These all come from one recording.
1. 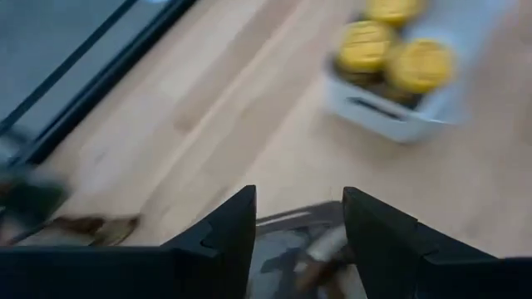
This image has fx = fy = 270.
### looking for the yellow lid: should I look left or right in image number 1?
right

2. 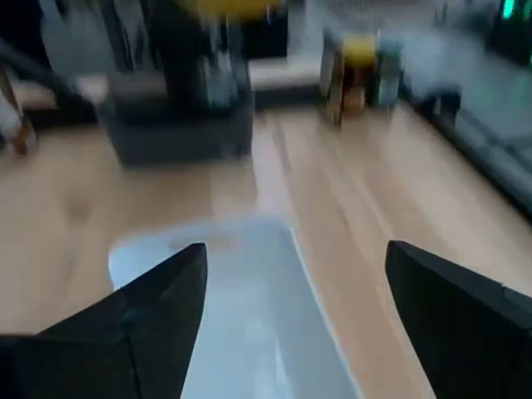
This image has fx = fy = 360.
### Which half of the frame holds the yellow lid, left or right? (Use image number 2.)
right

